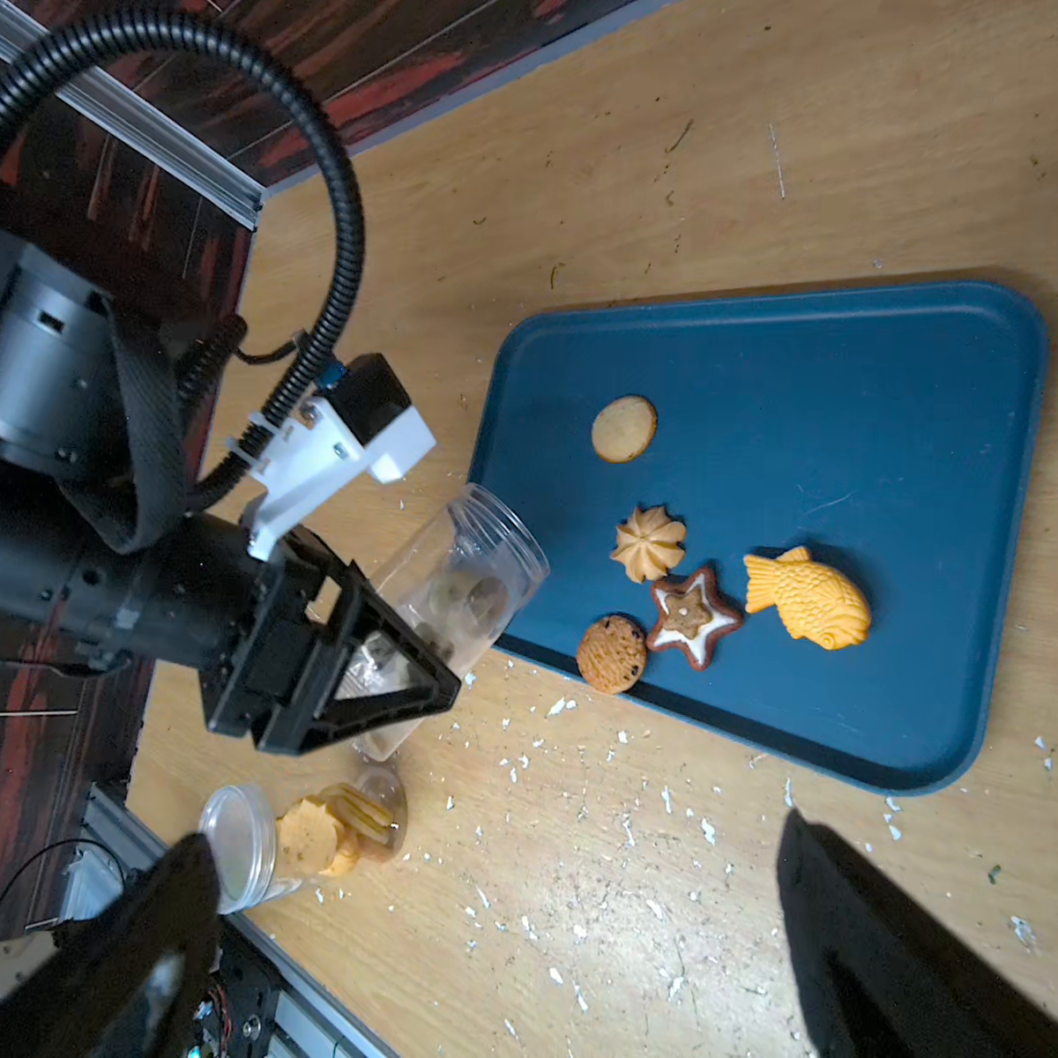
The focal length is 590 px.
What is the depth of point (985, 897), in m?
0.238
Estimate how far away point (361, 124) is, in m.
0.643
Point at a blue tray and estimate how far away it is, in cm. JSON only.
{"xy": [827, 413], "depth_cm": 30.6}
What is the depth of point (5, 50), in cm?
60.2
